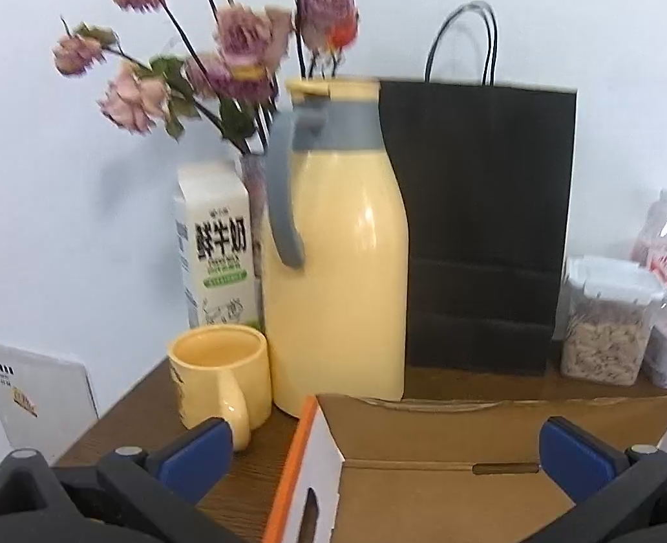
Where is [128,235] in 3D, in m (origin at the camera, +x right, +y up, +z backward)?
(-0.341, 0.063, -0.753)

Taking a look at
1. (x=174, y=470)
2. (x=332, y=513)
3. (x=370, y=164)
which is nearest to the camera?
(x=174, y=470)

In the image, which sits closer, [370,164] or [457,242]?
[370,164]

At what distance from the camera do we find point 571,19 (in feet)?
1.634

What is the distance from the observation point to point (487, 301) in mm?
518

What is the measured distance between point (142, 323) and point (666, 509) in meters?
0.829

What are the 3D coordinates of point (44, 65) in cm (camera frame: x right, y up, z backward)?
(-53.4, 37.8, -70.9)

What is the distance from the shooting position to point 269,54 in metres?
0.423

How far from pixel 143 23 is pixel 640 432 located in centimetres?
83.2

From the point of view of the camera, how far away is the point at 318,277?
0.403m

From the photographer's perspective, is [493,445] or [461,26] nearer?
[493,445]

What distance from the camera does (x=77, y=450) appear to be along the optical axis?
395mm

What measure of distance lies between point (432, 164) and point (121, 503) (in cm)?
47.9

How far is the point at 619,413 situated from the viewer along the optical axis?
33.8cm

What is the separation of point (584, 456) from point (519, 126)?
1.409 ft

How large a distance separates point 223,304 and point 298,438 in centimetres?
25.7

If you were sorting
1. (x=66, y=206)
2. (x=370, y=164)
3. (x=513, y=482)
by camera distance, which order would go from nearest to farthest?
(x=513, y=482), (x=370, y=164), (x=66, y=206)

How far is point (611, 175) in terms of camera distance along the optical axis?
1.777ft

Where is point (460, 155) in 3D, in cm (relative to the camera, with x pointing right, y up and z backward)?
(13.3, 12.5, -49.2)

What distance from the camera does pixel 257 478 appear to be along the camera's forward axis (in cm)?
37.0

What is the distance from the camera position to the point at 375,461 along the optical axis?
377mm

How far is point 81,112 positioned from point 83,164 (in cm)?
9.0

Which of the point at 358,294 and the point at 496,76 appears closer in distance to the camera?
the point at 358,294
